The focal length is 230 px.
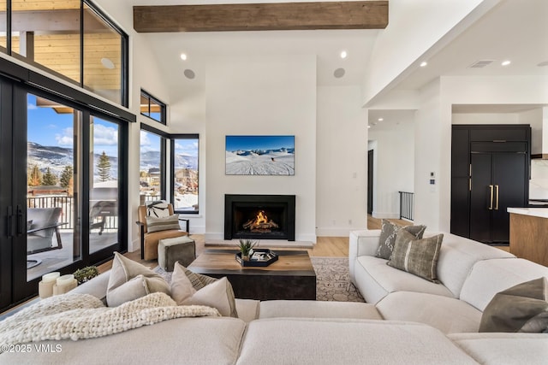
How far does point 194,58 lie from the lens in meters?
4.75

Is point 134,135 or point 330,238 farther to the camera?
point 330,238

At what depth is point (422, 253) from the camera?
2.12 metres

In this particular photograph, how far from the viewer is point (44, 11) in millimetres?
2729

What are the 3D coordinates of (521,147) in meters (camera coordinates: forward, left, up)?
(4.36, -4.64, 0.66)

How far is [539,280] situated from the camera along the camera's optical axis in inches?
45.8

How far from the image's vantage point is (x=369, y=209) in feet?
26.6

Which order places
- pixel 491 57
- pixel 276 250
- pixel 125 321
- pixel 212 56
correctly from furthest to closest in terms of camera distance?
pixel 212 56, pixel 491 57, pixel 276 250, pixel 125 321

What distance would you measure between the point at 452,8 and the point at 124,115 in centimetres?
455

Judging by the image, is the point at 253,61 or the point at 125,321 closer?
the point at 125,321

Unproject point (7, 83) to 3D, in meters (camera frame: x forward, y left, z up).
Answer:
(2.32, 2.66, 0.99)

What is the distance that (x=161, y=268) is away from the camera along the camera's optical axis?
3307 millimetres

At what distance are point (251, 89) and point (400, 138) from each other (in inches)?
205

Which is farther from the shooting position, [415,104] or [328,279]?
[415,104]

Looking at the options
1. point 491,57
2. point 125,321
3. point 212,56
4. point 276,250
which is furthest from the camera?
point 212,56

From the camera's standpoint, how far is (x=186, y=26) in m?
4.08

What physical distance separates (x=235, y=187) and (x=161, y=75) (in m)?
2.95

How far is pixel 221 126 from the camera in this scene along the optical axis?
185 inches

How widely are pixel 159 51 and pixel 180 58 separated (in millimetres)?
399

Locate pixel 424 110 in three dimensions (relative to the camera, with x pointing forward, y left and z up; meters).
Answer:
(4.81, -3.11, 1.49)

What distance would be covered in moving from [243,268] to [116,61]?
4.05 m

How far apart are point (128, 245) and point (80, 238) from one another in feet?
3.00

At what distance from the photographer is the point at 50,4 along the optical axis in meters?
2.82
